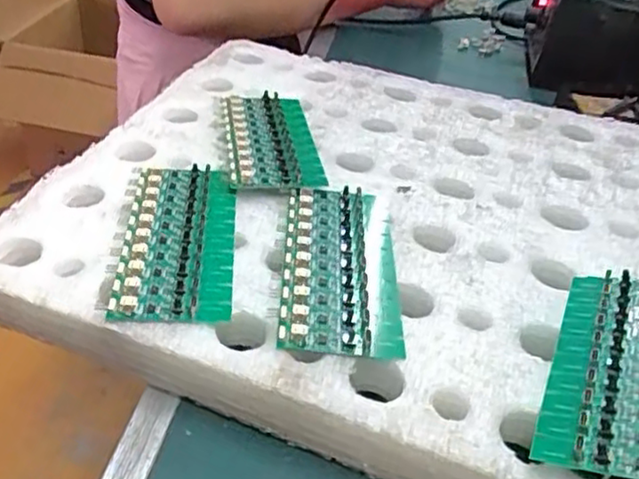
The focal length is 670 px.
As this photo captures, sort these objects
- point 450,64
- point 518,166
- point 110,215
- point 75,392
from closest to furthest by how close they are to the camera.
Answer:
1. point 110,215
2. point 518,166
3. point 450,64
4. point 75,392

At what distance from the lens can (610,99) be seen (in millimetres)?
613

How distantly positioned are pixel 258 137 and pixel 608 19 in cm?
39.4

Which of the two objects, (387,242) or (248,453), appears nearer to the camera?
(248,453)

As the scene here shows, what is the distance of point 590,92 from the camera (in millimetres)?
628

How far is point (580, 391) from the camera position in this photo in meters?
0.310

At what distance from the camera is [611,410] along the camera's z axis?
0.296 m

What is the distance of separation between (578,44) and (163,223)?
1.535 ft

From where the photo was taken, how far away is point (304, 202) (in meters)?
0.413

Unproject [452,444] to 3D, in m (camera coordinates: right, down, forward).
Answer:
(0.056, 0.087, 0.291)

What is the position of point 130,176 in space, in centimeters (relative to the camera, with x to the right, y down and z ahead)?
(-12.2, -4.1, 42.2)

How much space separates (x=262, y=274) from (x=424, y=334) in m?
0.092

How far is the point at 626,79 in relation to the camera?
24.42 inches

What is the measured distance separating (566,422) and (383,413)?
0.077 m

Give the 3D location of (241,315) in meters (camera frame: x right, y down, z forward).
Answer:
(-0.040, 0.039, 0.343)

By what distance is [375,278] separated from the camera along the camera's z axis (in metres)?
0.366

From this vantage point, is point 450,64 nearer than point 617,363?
No

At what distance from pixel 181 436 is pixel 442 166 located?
261 millimetres

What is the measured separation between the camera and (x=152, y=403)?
0.334 meters

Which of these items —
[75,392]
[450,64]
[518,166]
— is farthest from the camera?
[75,392]

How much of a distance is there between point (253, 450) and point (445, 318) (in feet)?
0.390

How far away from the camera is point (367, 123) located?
51.7 cm

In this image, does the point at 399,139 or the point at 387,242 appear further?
the point at 399,139
